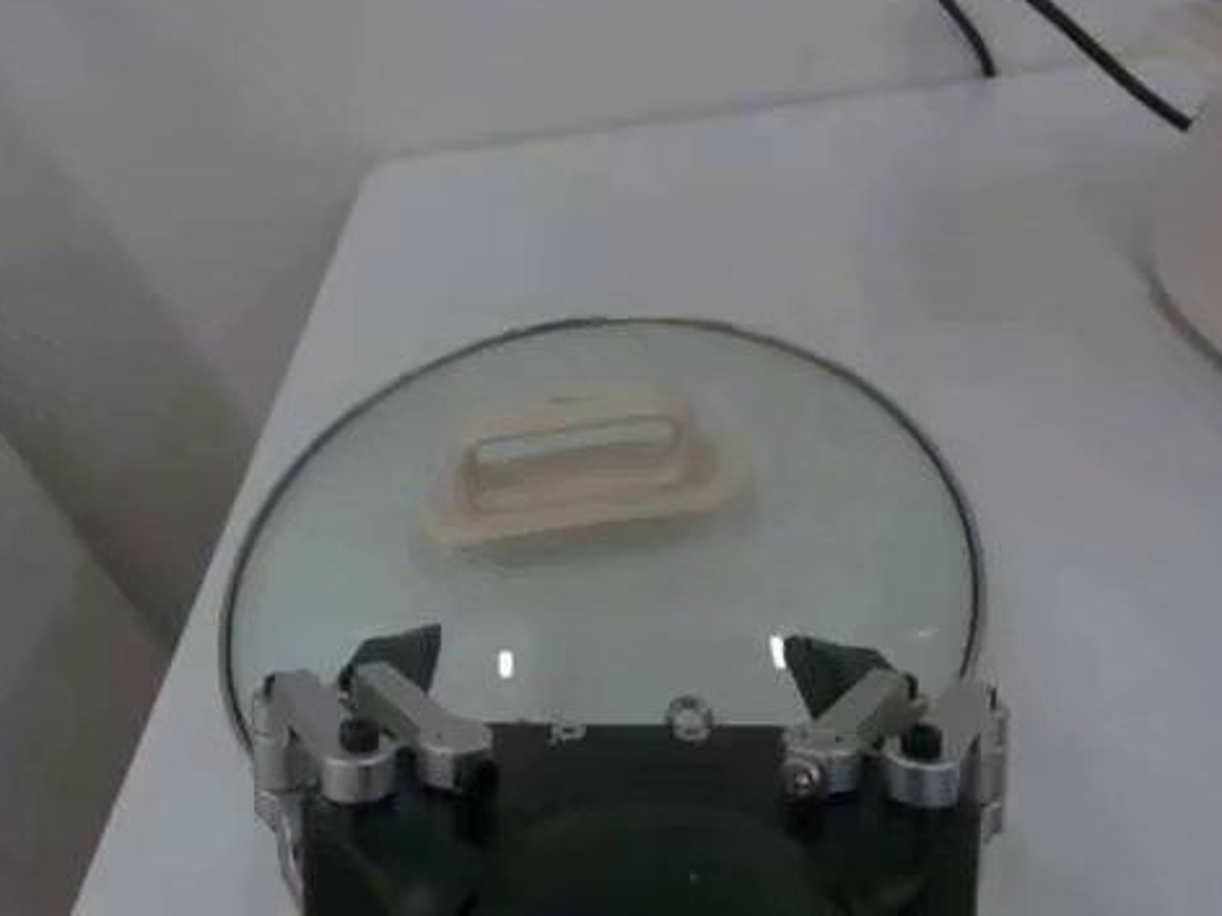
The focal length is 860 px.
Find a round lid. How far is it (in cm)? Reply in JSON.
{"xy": [608, 618], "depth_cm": 29.9}
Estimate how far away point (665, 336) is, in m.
0.416
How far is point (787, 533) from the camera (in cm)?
31.8
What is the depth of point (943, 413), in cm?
36.1
